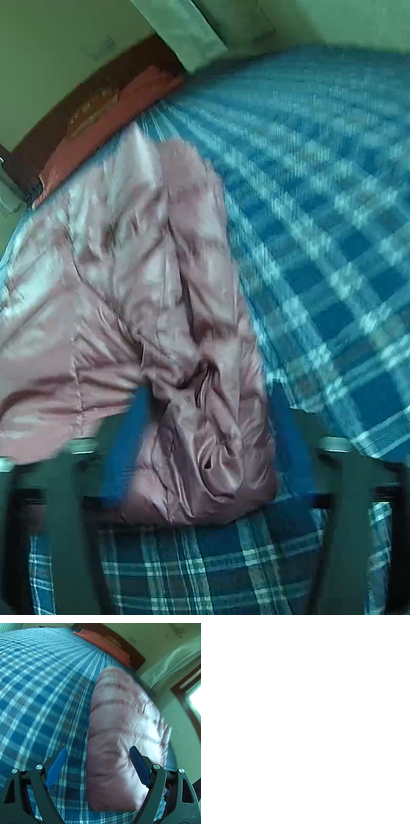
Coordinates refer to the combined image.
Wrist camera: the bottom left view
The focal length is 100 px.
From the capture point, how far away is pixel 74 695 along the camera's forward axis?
0.709 feet

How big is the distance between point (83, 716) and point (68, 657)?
29.5cm

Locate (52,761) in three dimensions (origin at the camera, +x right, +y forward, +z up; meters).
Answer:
(-0.045, 0.077, -0.036)

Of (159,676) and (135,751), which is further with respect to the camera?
(159,676)

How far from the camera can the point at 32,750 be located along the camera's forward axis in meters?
0.104

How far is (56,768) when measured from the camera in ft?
0.253

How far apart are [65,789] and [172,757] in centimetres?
72.5

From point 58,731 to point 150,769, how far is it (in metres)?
0.143

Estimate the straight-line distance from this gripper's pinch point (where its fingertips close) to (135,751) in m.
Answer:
0.053

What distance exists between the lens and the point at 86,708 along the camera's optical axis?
21.9cm

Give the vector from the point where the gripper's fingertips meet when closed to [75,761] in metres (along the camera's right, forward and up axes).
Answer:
(-0.036, 0.010, -0.026)

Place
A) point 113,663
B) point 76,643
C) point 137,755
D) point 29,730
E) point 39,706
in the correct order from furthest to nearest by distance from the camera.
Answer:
point 113,663
point 76,643
point 39,706
point 29,730
point 137,755

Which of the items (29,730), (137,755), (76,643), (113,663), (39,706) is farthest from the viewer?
(113,663)

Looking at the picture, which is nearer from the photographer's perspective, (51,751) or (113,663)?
(51,751)

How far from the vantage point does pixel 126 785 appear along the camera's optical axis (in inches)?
3.62

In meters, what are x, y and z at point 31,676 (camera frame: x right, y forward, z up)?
(-0.156, 0.156, 0.107)

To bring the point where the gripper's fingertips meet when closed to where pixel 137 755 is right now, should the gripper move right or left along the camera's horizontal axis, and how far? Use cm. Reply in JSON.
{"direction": "right", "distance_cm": 4.2}

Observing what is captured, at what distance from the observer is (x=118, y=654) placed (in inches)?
43.24

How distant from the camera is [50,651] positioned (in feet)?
0.815

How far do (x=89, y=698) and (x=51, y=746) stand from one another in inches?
6.34

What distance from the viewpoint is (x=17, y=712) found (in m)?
0.111

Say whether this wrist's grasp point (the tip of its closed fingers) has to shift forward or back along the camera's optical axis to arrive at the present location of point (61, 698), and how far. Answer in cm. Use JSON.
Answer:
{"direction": "forward", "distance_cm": 5.7}

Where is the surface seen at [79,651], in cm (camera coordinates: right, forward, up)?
(-11.8, 42.6, 41.4)

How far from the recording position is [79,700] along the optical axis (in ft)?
0.722

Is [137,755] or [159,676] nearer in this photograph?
[137,755]

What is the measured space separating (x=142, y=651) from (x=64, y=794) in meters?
2.181

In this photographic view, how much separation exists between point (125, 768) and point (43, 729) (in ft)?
0.437
